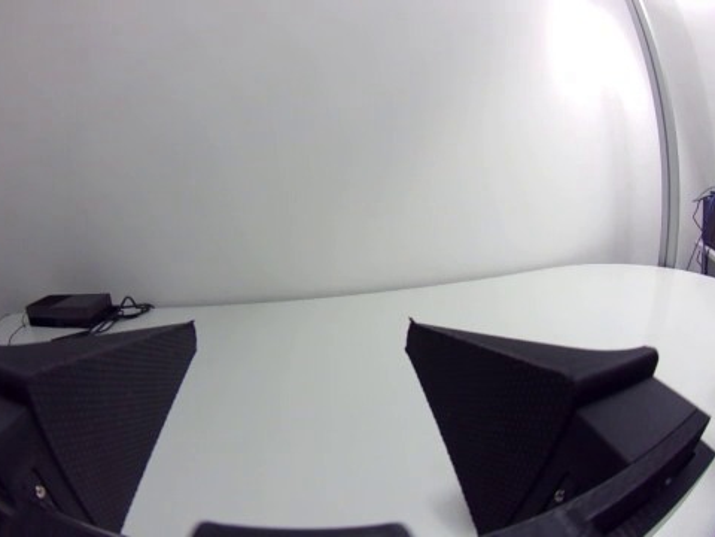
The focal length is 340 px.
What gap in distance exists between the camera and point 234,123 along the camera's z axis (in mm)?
680

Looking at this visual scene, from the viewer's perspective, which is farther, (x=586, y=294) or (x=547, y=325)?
(x=586, y=294)

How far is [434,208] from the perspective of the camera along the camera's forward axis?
0.809 m

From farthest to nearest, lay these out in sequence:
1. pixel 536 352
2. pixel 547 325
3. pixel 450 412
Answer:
pixel 547 325 → pixel 450 412 → pixel 536 352

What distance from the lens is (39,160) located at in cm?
59.1

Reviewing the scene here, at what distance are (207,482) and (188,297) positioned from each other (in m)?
0.596

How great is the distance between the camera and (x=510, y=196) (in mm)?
838

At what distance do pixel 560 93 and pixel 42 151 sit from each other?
1.531 m

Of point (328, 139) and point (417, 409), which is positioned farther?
point (328, 139)

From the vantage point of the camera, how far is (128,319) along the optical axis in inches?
26.35

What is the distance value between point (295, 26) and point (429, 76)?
1.139ft

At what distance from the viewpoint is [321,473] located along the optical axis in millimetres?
287

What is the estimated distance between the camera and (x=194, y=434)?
1.076ft

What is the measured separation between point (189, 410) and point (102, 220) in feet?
2.010

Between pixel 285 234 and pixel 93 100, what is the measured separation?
0.633 meters

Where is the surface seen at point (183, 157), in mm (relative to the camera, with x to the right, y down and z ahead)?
(-397, -257, 679)

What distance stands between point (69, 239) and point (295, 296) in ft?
2.140

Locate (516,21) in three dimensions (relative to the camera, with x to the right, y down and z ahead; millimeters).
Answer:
(509, -691, 718)

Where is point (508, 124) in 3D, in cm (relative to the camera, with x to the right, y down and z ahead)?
(42.2, -36.9, 78.8)

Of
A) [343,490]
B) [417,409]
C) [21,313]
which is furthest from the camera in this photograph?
[21,313]

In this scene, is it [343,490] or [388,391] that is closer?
[343,490]

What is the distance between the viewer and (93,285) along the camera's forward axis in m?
0.714

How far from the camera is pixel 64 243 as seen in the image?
66.8 centimetres
